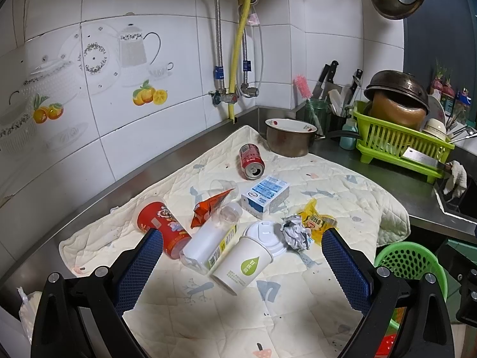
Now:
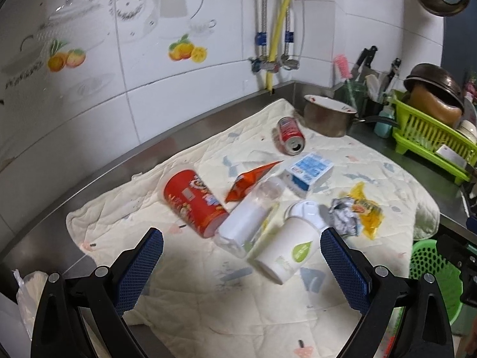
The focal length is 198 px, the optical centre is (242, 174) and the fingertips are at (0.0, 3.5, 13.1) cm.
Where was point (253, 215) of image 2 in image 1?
[215, 237]
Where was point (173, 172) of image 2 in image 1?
[143, 205]
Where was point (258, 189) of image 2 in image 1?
[219, 214]
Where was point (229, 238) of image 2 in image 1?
[192, 258]
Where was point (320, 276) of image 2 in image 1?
[275, 287]
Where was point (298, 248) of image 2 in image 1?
[246, 263]
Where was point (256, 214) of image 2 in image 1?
[217, 236]
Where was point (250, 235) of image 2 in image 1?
[210, 254]
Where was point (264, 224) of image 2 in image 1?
[221, 245]
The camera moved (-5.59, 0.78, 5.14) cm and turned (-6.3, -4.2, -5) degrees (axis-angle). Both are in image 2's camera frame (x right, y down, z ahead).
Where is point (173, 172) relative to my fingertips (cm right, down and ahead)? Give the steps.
In image 1: (143, 205)
Lens distortion: too large to triangulate
Depth by eye ≈ 32.4 cm
Right of the camera ≈ -11.8 cm
Down from the camera ≈ -0.2 cm
From the fingertips = (right, down, depth) − fingertips = (-11.8, -0.2, 32.4) − (0.0, 3.5, 13.1) = (-11.8, -3.7, 19.3) cm
If I closed now, would that point be between the fingertips? no
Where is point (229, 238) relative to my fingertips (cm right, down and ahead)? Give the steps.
In image 1: (192, 258)
Lens distortion: too large to triangulate
Depth by eye ≈ 28.7 cm
Right of the camera ≈ -1.9 cm
Down from the camera ≈ 9.7 cm
From the fingertips = (right, down, depth) − fingertips = (-1.9, 9.7, 28.7) − (0.0, 3.5, 13.1) = (-1.9, 6.2, 15.6) cm
If I closed now, would that point be between the fingertips? no
